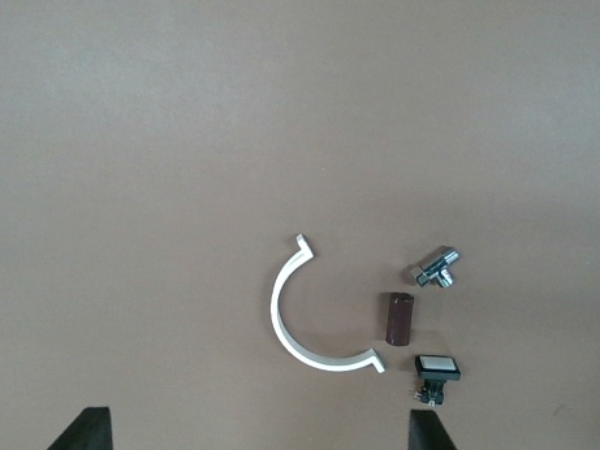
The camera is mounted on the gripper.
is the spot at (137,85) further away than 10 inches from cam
Yep.
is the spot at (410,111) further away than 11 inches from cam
Yep.
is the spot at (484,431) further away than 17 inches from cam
Yep.
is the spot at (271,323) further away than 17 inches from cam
Yep.
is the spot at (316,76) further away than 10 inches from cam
Yep.
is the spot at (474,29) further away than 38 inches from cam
Nope.
